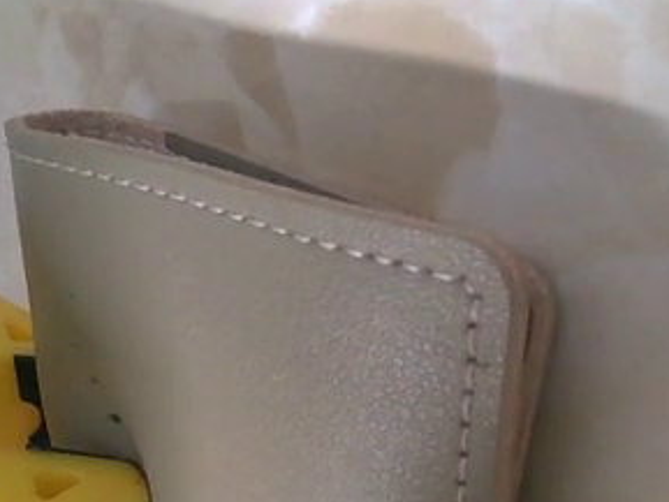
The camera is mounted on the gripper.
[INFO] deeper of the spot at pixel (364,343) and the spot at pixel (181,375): spot at pixel (181,375)
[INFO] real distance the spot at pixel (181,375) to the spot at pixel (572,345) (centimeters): 4.6
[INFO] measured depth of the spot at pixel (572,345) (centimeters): 8.3
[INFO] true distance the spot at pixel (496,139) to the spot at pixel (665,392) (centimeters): 2.8
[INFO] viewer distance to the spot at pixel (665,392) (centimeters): 7.7
